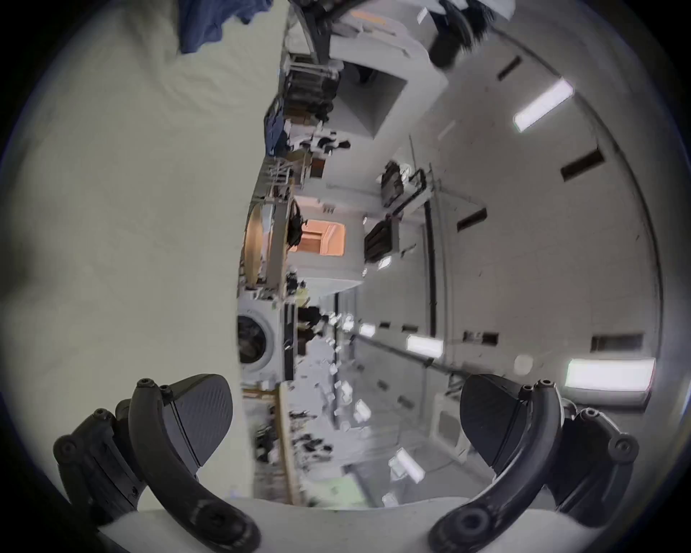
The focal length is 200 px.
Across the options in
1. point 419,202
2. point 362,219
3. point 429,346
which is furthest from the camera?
point 362,219

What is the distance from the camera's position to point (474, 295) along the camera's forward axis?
4.743 metres

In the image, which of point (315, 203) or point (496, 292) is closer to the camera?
point (496, 292)

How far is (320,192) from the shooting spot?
592.2 cm

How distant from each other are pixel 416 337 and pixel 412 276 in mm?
3899

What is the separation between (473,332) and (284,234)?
5311 mm

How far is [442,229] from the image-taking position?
5970 mm

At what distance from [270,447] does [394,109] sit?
24.150 feet

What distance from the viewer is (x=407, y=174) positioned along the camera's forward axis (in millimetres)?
5524

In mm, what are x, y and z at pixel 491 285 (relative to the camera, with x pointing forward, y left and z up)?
(4256, -3631, -218)

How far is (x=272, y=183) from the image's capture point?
13.352 feet

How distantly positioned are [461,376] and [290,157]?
223.45 inches

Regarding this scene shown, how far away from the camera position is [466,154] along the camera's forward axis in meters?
4.839

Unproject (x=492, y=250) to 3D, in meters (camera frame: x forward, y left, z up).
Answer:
(4.277, -3.709, 0.668)

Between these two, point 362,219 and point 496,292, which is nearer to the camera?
point 496,292

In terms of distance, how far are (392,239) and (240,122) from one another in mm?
5275

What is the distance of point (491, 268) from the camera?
4.273 metres

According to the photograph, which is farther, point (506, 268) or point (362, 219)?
point (362, 219)

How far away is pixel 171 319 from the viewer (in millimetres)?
299

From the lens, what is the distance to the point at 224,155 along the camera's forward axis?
44.7 centimetres

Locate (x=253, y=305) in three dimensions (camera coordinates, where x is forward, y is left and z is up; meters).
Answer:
(1.301, 0.625, -0.195)

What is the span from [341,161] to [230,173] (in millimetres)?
5565

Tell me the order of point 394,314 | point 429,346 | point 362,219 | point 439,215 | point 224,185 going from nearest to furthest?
point 224,185 → point 429,346 → point 439,215 → point 362,219 → point 394,314
